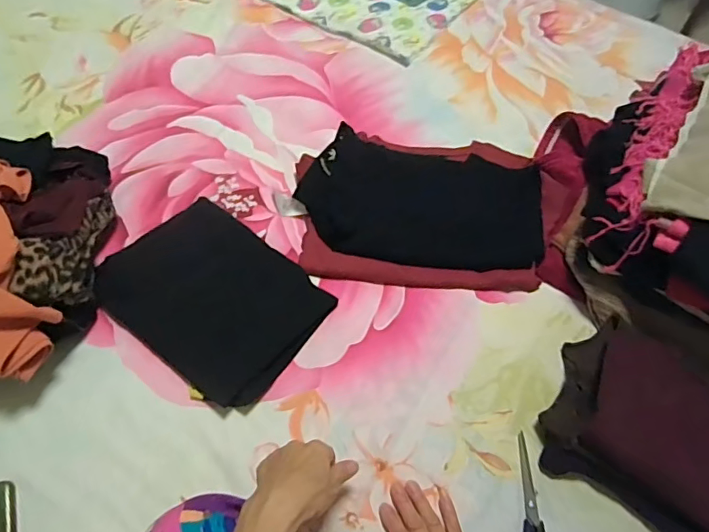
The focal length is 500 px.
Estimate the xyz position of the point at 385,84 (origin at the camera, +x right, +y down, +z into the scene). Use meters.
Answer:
(0.053, -0.304, 0.870)

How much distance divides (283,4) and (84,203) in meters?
0.56

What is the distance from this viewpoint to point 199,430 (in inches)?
22.23

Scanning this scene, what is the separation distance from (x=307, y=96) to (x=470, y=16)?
373 mm

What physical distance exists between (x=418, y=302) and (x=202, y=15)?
0.70 metres

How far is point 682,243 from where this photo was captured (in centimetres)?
54.8

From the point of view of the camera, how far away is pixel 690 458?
533 mm

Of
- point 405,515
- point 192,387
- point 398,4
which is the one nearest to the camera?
point 405,515

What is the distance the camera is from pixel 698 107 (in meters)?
0.65

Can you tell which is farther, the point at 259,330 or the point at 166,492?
the point at 259,330

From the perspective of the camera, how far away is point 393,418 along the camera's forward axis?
1.889 feet

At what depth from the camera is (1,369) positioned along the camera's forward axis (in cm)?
50.5

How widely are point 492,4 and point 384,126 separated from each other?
1.325 ft

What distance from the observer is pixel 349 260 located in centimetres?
68.2

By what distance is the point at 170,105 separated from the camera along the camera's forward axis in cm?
82.8

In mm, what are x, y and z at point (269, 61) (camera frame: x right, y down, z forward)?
(-146, -350, 895)

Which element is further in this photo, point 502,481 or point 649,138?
point 649,138

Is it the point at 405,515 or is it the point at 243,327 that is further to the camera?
the point at 243,327

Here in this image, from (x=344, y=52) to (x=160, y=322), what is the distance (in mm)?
569

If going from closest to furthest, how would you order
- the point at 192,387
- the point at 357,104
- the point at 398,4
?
the point at 192,387, the point at 357,104, the point at 398,4

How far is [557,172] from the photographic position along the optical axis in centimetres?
73.7

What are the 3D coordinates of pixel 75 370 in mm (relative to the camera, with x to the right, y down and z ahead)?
(-334, 126, 594)

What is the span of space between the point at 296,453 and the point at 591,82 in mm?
801
